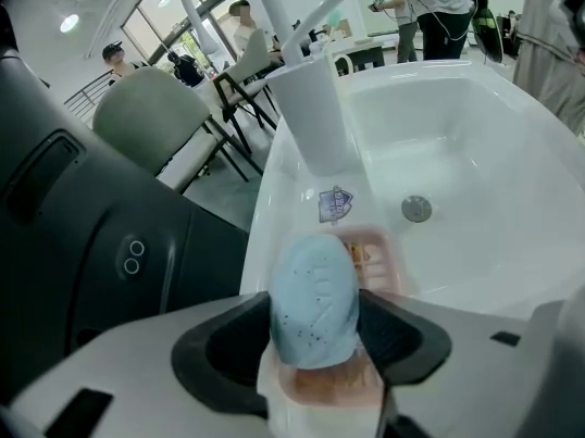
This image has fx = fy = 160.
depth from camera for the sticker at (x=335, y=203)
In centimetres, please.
Around 16.0 centimetres.
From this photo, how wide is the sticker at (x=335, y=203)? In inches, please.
Around 1.3 inches.
